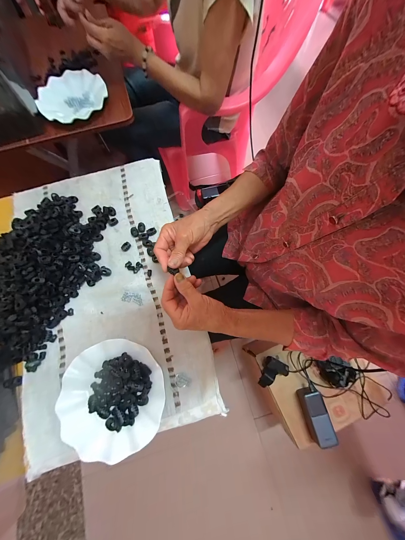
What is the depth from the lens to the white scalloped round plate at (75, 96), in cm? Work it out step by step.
Edges: (37, 97), (107, 96)
Actual size parallel to the image plane ≈ 19.2 cm
Size in the image = √((107 − 37)² + (97 − 96)²) = 70 px
Focal length ≈ 190 px
Depth = focal length × actual size / size in the image = 190 × 19.2 / 70 = 52.1 cm
